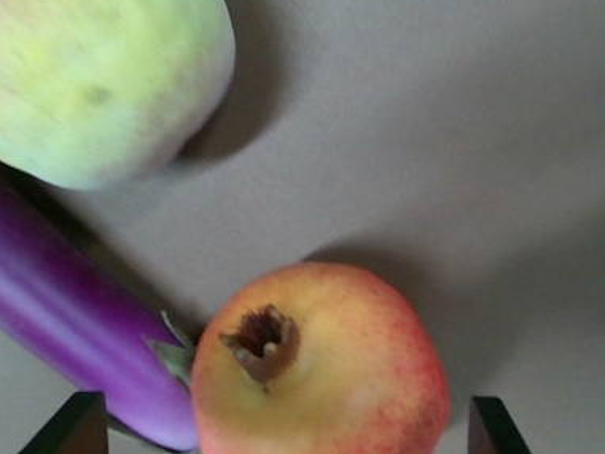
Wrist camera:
Which way do we move the peach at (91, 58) to line it up with the gripper, right or left in the photo?
=> right
Should the gripper be moved down or up in the picture so that it moves toward the peach?
=> up
